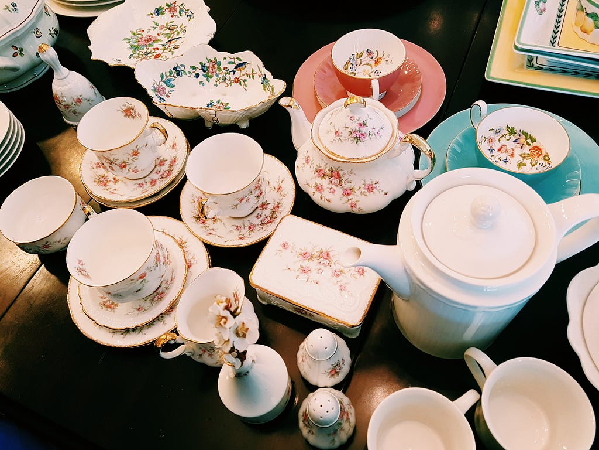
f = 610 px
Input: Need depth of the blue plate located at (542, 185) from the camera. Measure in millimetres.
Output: It's roughly 674 mm from the lens.
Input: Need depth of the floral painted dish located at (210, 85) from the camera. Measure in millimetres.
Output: It's roughly 869 mm from the lens.
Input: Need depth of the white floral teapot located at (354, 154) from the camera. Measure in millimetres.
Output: It's roughly 640 mm from the lens.
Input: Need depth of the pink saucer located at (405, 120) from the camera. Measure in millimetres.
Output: It's roughly 774 mm from the lens.
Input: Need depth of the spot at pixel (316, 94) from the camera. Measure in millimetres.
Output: It's roughly 816 mm from the lens.
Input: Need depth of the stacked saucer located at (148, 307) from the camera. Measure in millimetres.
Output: It's roughly 677 mm from the lens.
